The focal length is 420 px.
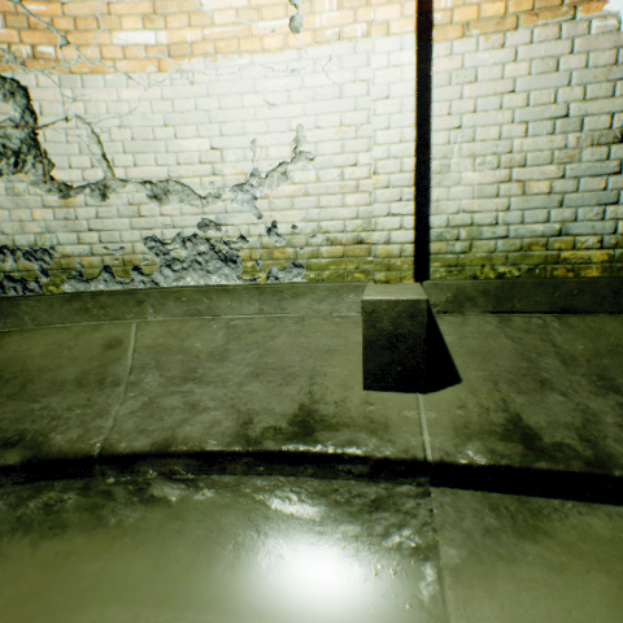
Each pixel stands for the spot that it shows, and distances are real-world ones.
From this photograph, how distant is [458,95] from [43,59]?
113 inches

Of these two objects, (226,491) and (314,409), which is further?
(314,409)

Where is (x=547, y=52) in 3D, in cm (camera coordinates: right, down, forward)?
(146, -162, 270)

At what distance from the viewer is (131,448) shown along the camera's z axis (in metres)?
1.87

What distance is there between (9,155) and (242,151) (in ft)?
5.46

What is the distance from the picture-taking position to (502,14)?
2689 mm

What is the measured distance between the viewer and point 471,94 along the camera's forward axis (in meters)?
2.81

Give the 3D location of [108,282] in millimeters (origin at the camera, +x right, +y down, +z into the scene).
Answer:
(-1595, -230, 3125)

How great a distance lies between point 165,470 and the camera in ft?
6.16

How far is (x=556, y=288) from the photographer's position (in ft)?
9.34

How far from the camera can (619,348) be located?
254cm

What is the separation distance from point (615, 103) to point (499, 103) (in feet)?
2.17

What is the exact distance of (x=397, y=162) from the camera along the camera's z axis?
9.07ft

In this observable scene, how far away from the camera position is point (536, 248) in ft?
9.59

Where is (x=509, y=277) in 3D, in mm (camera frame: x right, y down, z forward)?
(1352, -241, 2984)

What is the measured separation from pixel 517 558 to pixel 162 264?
2.79 meters

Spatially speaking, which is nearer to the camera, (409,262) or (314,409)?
(314,409)

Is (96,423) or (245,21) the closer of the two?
(96,423)

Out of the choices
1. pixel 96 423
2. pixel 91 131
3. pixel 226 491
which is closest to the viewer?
pixel 226 491

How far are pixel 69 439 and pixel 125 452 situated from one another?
34 centimetres

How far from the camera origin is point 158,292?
309cm

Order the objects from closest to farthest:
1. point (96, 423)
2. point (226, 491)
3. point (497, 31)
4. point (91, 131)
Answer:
point (226, 491)
point (96, 423)
point (497, 31)
point (91, 131)

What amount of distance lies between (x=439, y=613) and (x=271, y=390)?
141 cm
